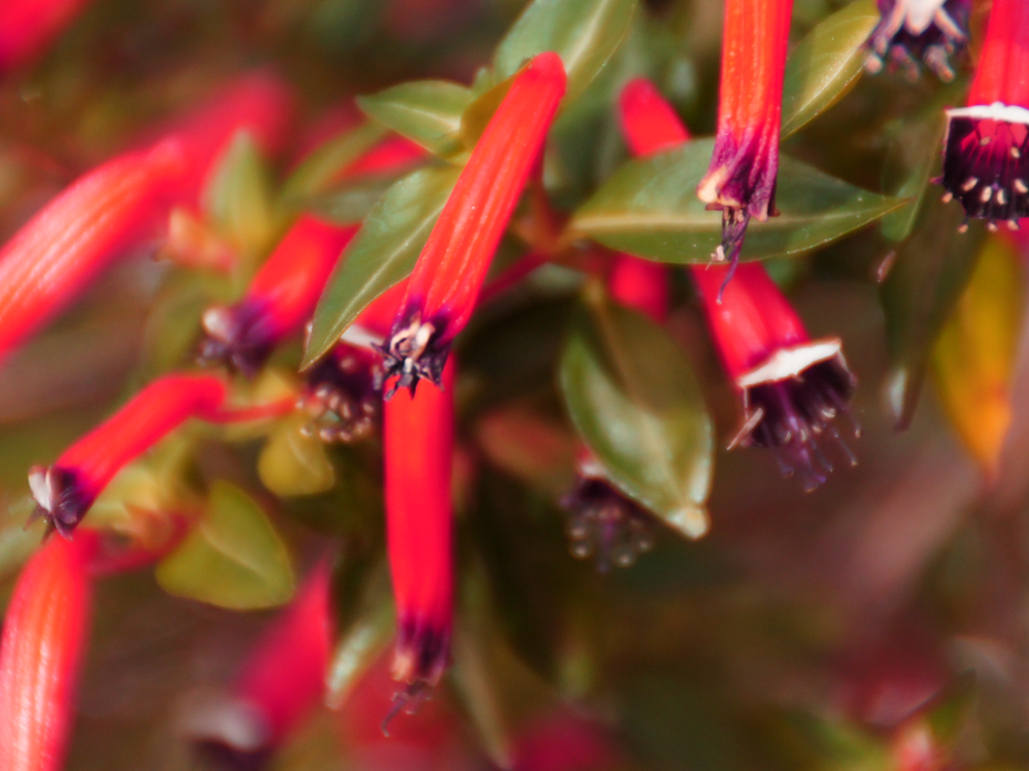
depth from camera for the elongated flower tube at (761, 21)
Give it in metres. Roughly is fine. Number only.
0.09

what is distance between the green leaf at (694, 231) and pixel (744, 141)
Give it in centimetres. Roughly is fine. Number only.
1

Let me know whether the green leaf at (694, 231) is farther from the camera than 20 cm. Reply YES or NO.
NO

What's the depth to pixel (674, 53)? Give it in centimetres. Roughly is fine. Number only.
12

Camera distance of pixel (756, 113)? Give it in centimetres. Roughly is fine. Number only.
9

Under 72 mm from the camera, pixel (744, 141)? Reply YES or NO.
NO

